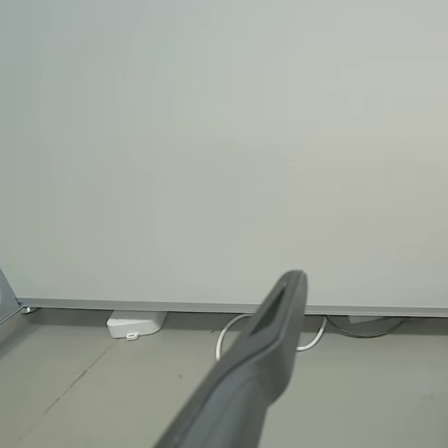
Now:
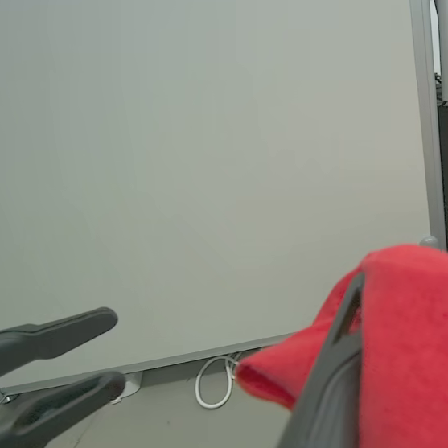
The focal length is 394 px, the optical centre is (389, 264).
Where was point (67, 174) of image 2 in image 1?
[116, 68]
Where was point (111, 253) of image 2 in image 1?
[151, 173]
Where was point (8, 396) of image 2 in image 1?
[27, 307]
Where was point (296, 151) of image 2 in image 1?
[386, 86]
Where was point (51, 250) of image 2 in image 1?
[88, 157]
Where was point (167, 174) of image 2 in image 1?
[228, 89]
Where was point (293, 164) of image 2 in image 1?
[379, 102]
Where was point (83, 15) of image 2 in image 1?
out of view
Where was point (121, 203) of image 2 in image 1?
[170, 114]
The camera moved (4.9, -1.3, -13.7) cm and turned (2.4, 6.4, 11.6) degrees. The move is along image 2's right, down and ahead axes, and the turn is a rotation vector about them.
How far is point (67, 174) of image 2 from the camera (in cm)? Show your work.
In image 1: (116, 68)
Lens distortion: too large to triangulate
Estimated depth ≈ 62.0 cm
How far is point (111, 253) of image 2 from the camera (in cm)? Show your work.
In image 1: (151, 173)
Lens distortion: too large to triangulate
Estimated depth ≈ 69.1 cm
